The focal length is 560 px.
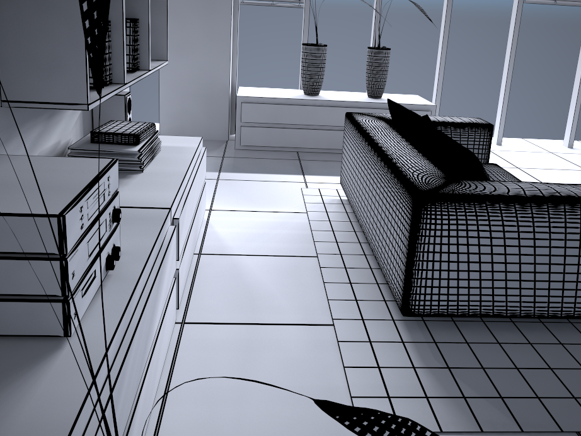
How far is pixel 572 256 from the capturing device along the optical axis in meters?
2.05

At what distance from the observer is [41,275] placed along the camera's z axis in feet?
3.73

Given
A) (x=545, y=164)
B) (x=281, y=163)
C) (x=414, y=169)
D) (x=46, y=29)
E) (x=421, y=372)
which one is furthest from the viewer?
(x=545, y=164)

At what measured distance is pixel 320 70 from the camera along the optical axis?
4.60 m

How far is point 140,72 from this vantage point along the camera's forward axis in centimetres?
272

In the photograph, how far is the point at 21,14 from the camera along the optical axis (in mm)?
1703

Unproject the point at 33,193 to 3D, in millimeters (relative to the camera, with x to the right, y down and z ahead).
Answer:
(-551, -53, 1201)

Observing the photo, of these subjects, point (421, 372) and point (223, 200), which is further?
point (223, 200)

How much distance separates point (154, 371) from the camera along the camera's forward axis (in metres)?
1.64

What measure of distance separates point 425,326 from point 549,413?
21.1 inches

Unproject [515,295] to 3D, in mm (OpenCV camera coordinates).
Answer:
(834, 286, 2093)

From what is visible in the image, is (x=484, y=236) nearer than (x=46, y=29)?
No

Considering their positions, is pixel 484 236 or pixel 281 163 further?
pixel 281 163

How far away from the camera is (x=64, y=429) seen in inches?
37.9

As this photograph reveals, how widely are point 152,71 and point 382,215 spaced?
1.44m

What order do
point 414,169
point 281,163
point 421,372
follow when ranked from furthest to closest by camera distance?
point 281,163 > point 414,169 > point 421,372

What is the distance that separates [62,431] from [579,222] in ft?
5.87

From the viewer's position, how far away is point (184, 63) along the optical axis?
4636mm

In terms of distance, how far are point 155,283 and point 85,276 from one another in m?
0.31

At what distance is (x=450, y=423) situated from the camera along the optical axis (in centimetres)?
169

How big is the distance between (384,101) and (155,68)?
227 centimetres

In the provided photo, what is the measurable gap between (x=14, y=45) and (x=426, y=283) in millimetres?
1620

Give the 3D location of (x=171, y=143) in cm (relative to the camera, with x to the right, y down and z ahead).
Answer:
(-61, -38, 283)
